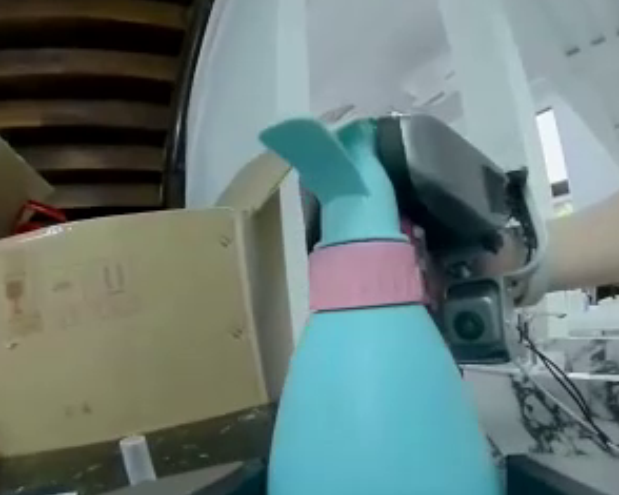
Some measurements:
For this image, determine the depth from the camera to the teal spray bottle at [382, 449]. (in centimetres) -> 5.4 centimetres
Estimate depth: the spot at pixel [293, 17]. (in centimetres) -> 90.4 centimetres
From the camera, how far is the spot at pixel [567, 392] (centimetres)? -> 41.2 centimetres
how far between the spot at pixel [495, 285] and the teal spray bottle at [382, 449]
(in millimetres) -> 133 millimetres
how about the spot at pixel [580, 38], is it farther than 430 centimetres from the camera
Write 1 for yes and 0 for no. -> 0
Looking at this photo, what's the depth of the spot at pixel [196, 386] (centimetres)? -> 39.5 centimetres
